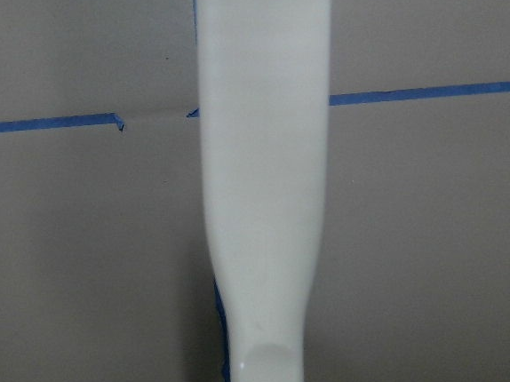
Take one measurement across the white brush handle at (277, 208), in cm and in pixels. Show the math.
Real span ≈ 4.1 cm
Opposite edges: (205, 208), (322, 208)
Span in the image = 322 − 205 = 117 px
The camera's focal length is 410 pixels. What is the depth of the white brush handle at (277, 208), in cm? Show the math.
Distance = focal length × real span / span in the image = 410 × 4.1 / 117 = 14.4 cm
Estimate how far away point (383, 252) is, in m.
0.406
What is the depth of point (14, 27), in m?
0.392
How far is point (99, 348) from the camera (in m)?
0.410
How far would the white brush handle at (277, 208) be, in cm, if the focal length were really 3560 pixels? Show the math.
Distance = focal length × real span / span in the image = 3560 × 4.1 / 117 = 124.8 cm
